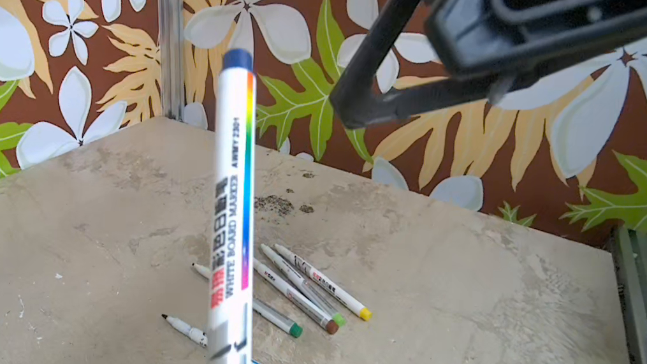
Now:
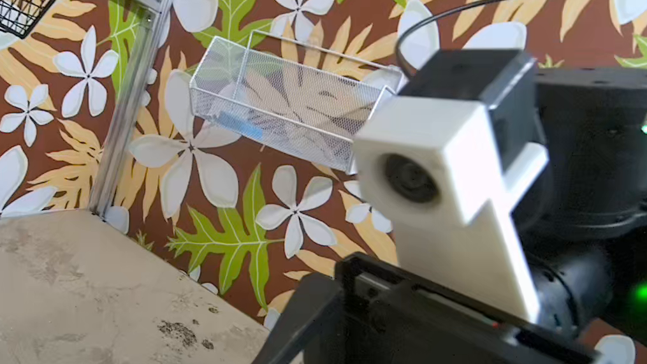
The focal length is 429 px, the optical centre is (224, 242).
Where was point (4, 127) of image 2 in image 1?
[54, 50]
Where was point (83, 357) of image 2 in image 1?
[178, 247]
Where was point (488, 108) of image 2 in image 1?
out of view
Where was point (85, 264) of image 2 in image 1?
[167, 164]
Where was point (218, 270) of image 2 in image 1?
[309, 135]
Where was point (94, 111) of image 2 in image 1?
[137, 6]
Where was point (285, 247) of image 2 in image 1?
[378, 82]
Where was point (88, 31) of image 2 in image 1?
out of view
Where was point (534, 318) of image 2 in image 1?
out of view
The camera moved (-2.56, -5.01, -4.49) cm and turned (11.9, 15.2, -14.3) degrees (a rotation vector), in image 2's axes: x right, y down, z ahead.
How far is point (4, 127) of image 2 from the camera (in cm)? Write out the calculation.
Match in image 1: (54, 50)
Lens distortion: small, but non-square pixels can throw off triangulation
Depth ≈ 64.7 cm
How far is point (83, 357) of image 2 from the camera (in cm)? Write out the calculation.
Match in image 1: (178, 247)
Lens distortion: small, but non-square pixels can throw off triangulation
Depth ≈ 47.7 cm
